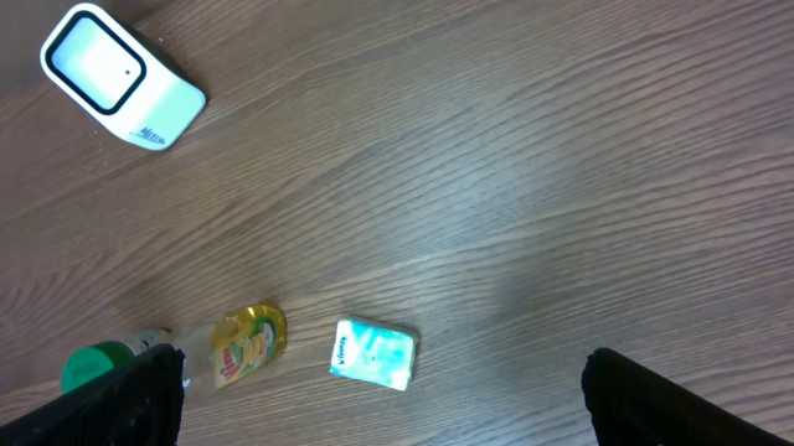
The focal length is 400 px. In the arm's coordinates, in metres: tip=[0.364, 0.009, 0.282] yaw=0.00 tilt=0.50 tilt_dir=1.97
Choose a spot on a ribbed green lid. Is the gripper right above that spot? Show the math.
Ribbed green lid: at (94, 359)
Where the gripper would land: (459, 268)
Offset right in the image ~ -0.329 m
Offset up in the image ~ -0.087 m
Image right, in the arm's axes = (cos(yaw), sin(yaw)) = (cos(0.00), sin(0.00)) = (1.000, 0.000)
Image up, in the arm's axes = (-sin(yaw), cos(yaw)) = (0.000, 1.000)
Move = offset right * image right + offset up * image up = -0.329 * (1.000, 0.000) + (-0.087) * (0.000, 1.000) = (-0.329, -0.087) m
Goal = tip + move = (0.364, 0.009) + (-0.329, -0.087) = (0.035, -0.078) m
Distance to move = sqrt((-0.329)**2 + (-0.087)**2) = 0.340 m
Lined up (within 0.02 m)? 0.340 >= 0.02, so no
